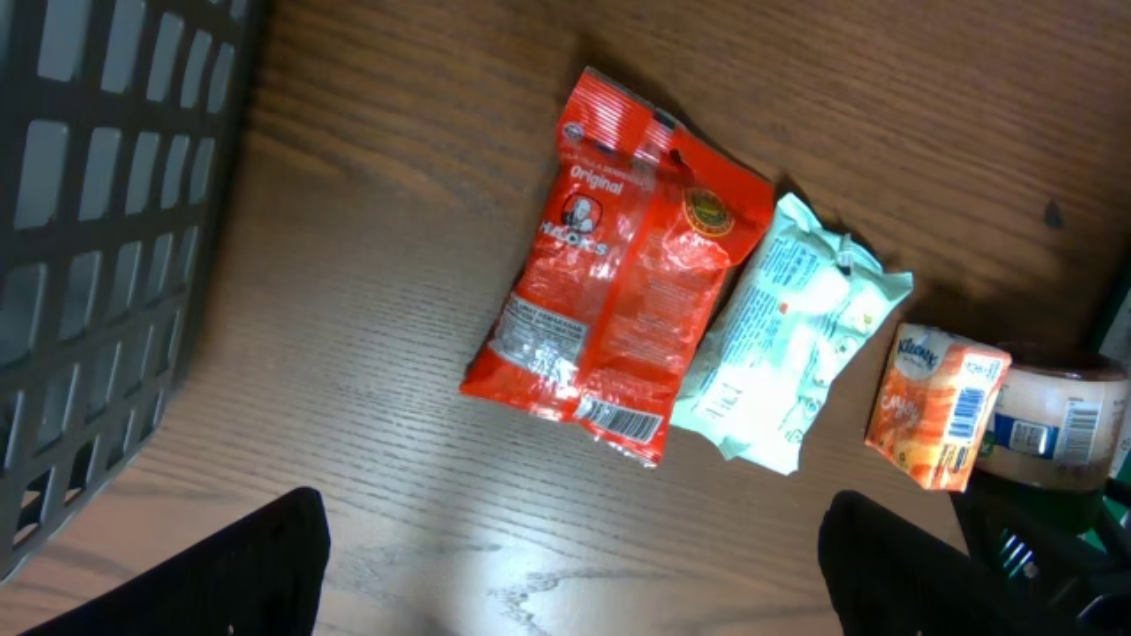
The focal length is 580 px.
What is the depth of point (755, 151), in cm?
29.0
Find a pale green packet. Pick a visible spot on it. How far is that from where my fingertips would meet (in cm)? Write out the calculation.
Where the fingertips would meet: pixel (563, 521), depth ~ 9.5 cm
Pale green packet: pixel (810, 306), depth ~ 28.4 cm
Ahead = object depth - fingertip depth = 28.4 - 9.5 = 18.9 cm
Right of the fingertips ~ 12.1 cm
Down from the fingertips ~ -4.0 cm
Total distance = sqrt(ahead**2 + right**2 + down**2) = sqrt(18.9**2 + 12.1**2 + (-4.0)**2) = 22.8 cm
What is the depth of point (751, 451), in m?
0.307
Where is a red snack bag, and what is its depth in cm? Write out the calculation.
Position in the image: (658, 212)
Edge pixels: (568, 420), (682, 127)
Span in pixels = sqrt((682 - 568)**2 + (420 - 127)**2) = 314 px
Real span ~ 15.0 cm
Distance from the camera = focal length * real span / span in pixels = 580 * 15.0 / 314 = 27.7 cm
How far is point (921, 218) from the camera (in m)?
0.305
